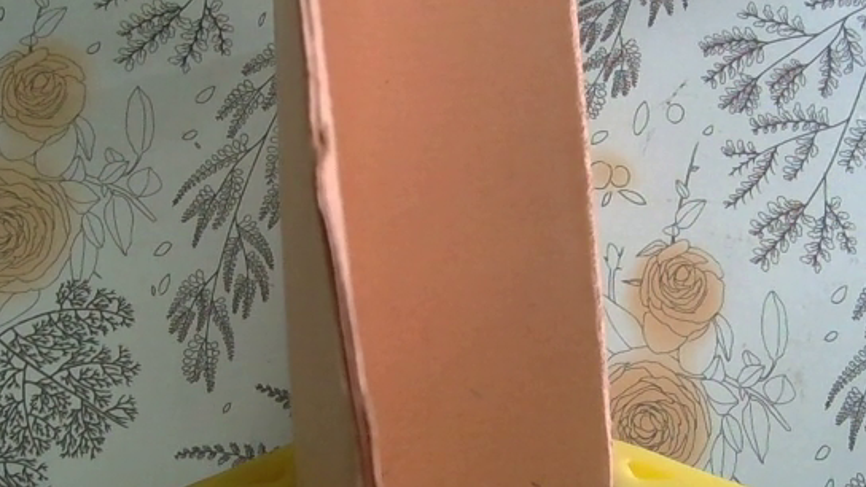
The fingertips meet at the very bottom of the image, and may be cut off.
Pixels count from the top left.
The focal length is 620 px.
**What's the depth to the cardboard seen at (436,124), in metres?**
The depth is 0.07 m.

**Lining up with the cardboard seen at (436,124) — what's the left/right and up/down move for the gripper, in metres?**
Approximately 0.00 m to the left and 0.05 m up.

